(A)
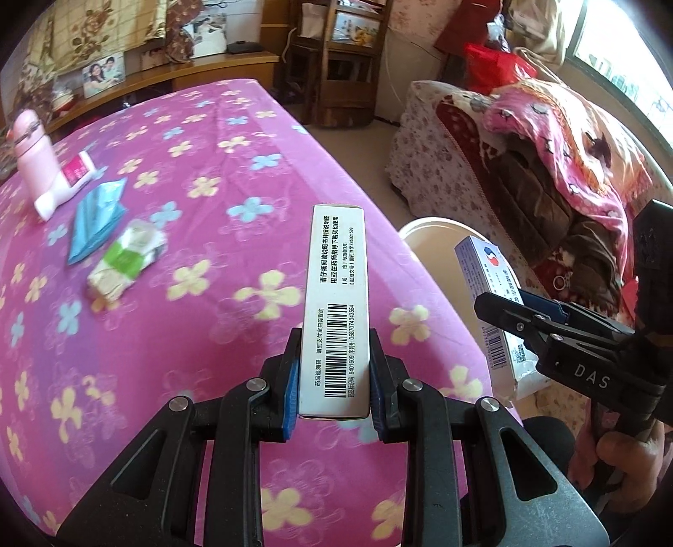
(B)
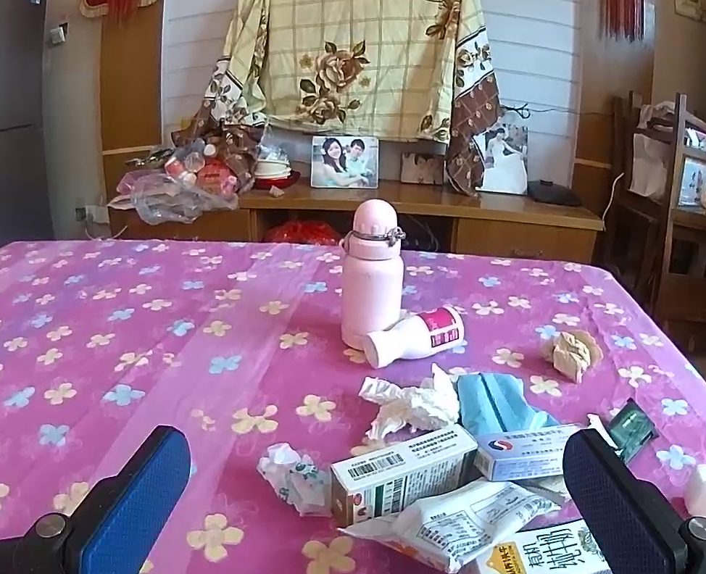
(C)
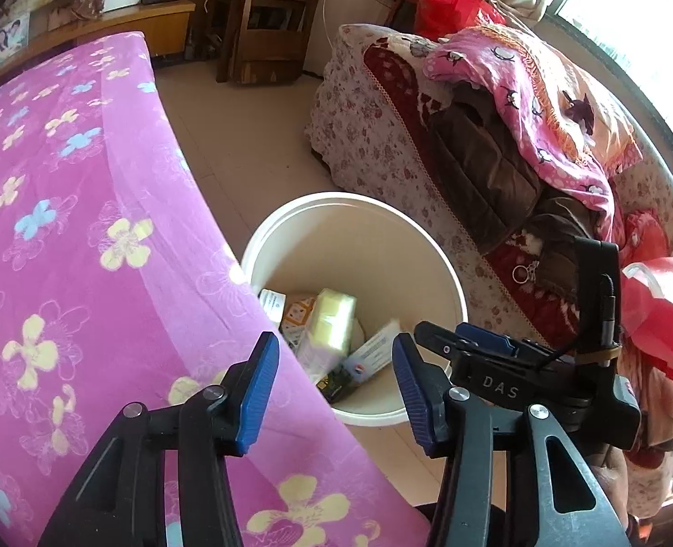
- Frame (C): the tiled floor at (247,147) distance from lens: 861 millimetres
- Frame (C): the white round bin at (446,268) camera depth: 348 millimetres
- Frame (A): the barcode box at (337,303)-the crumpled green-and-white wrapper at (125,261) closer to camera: the barcode box
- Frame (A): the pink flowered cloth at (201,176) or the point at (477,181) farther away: the point at (477,181)
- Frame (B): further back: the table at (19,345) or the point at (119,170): the point at (119,170)
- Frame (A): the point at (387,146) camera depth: 1273 millimetres
